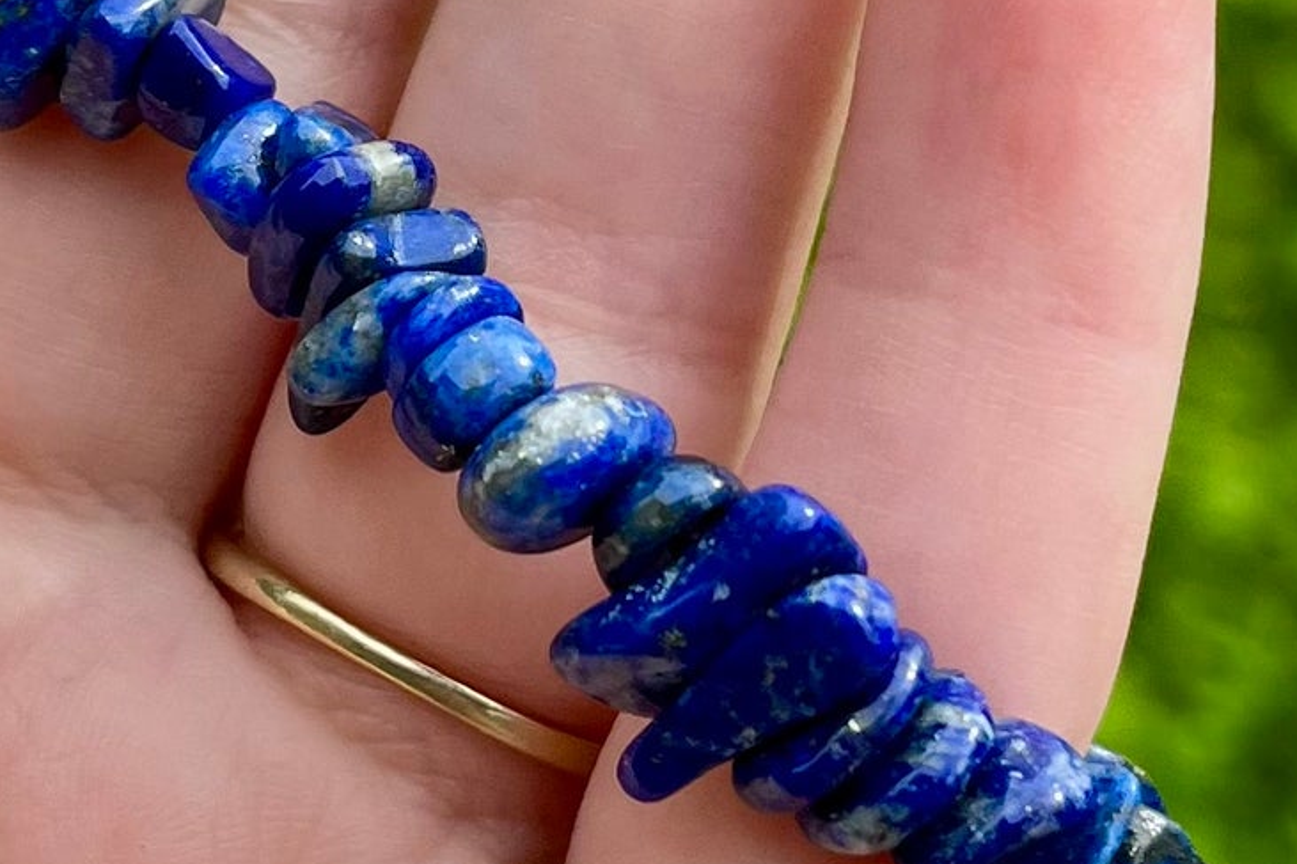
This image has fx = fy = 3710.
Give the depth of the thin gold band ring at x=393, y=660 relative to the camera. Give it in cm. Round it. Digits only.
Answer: 15
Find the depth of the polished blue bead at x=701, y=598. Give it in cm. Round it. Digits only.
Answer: 15
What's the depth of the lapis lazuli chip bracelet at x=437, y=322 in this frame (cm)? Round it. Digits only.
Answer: 15
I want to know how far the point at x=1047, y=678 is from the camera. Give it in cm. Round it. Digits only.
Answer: 15
